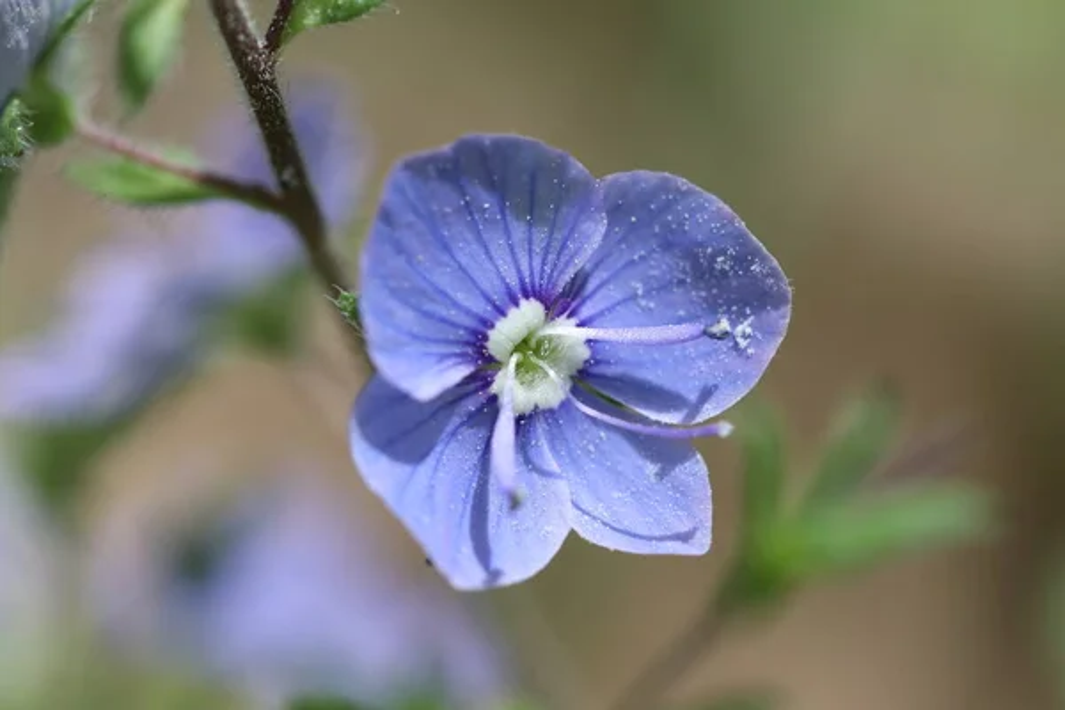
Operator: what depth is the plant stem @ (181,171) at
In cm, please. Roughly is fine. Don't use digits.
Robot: five centimetres
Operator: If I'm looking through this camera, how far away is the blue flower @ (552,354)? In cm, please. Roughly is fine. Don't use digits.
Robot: five centimetres
